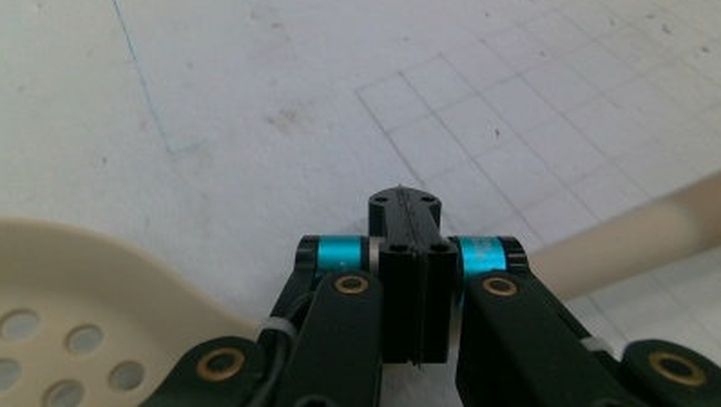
The distance between the lens and the perforated spoon bowl seen at x=67, y=293 is 98 mm.
The image puts the spoon handle seen at x=631, y=232 at a depth of 114 mm.
The surface at x=154, y=348 has a depth from the camera of 90 mm.
The z-distance from the camera to the surface at x=29, y=259 is 102 mm.
The distance from the camera to the surface at x=502, y=131 is 138 mm.
The difference in camera distance, the surface at x=173, y=122 minus the surface at x=76, y=357, is 57 mm.
The distance from the camera to the surface at x=451, y=310 comes out to 76 mm.
